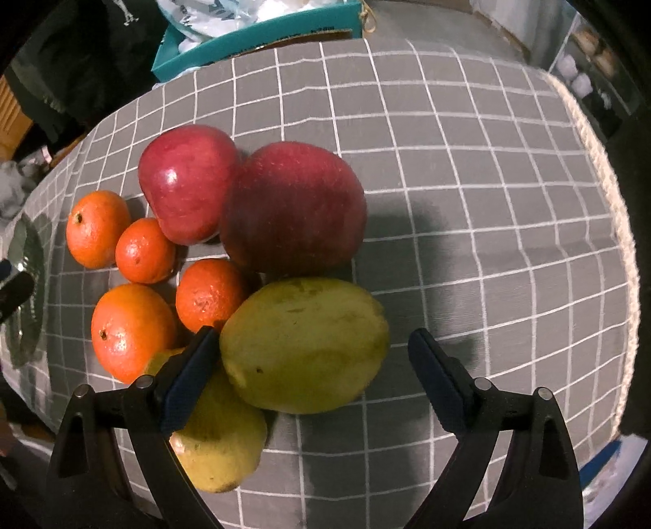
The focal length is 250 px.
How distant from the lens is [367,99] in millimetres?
161

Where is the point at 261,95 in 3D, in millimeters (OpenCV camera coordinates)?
(-44, -139, 171)

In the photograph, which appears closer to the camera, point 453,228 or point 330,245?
point 330,245

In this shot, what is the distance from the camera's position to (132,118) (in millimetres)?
185

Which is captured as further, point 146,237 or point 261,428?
point 146,237

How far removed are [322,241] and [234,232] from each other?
37 mm

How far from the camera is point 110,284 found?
0.532ft

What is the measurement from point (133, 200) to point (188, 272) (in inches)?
4.89

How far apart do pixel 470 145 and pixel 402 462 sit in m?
0.221

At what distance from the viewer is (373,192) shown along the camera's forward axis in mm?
154

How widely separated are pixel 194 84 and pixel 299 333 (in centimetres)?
24.1

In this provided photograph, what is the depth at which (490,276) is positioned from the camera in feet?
0.426

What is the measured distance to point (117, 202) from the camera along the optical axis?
143 millimetres

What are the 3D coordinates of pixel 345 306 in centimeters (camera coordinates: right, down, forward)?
(1.2, 1.7, 9.6)

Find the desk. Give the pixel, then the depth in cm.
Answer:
(488, 203), 13.9 cm

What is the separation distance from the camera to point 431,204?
5.78 inches

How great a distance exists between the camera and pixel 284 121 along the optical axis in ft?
0.556

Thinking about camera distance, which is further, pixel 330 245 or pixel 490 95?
pixel 490 95

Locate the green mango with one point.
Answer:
[304,344]
